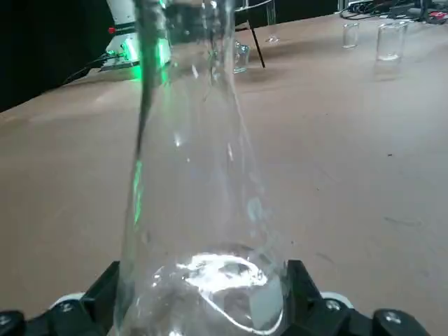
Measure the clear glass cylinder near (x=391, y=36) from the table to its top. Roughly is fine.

6 cm

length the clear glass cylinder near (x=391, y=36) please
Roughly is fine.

7 cm

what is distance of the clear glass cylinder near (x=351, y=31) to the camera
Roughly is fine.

68 cm

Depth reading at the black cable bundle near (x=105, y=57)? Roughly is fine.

109 cm

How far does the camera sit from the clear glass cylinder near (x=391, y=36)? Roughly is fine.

49 cm

